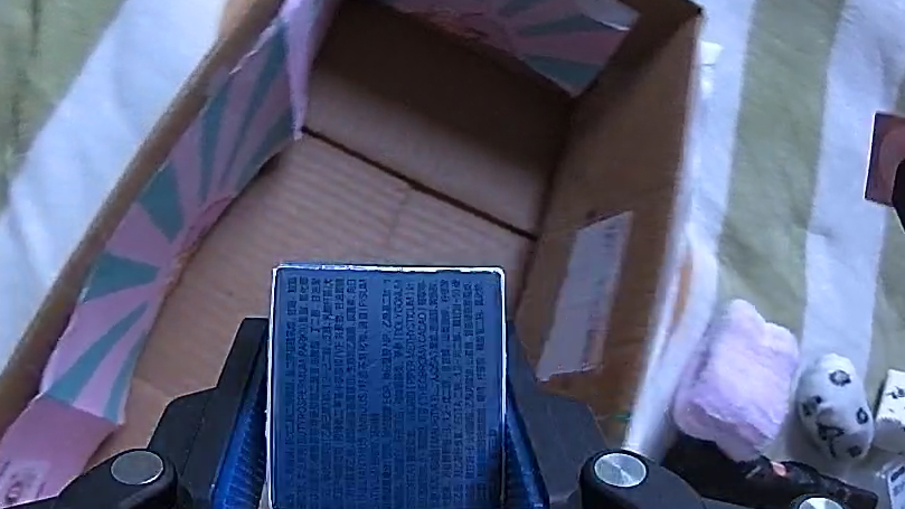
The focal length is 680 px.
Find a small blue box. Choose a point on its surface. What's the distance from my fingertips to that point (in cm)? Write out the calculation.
Where the fingertips would meet: pixel (382, 399), depth ≈ 13.1 cm
Small blue box: pixel (382, 363), depth ≈ 9.9 cm
Ahead = object depth − fingertip depth = 9.9 − 13.1 = -3.2 cm
Right of the fingertips ≈ 0.0 cm
Down from the fingertips ≈ -1.4 cm
Distance = √(ahead² + right² + down²) = √((-3.2)² + 0.0² + (-1.4)²) = 3.5 cm
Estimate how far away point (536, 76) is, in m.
0.359
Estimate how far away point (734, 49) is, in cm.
42.5
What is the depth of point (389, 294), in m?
0.101
